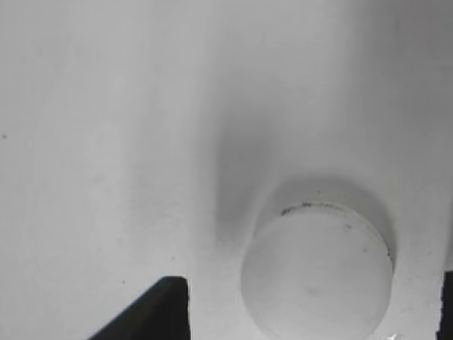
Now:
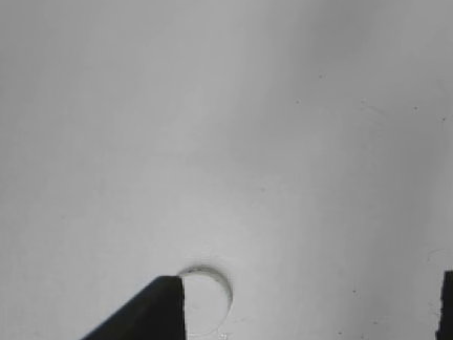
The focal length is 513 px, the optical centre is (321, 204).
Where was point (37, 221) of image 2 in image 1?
out of view
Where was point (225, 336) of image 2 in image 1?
out of view
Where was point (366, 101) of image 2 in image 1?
out of view
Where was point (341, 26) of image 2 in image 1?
out of view
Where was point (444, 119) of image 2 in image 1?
out of view
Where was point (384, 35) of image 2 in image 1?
out of view
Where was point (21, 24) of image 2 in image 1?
out of view
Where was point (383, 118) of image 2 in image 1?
out of view
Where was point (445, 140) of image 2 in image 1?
out of view
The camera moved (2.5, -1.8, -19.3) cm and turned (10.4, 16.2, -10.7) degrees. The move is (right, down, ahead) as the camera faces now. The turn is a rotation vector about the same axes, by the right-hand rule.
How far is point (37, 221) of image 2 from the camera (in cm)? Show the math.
In image 1: out of view, so can't triangulate
Estimated depth ≈ 31.1 cm
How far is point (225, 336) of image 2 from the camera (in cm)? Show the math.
In image 1: out of view, so can't triangulate
Estimated depth ≈ 33.0 cm
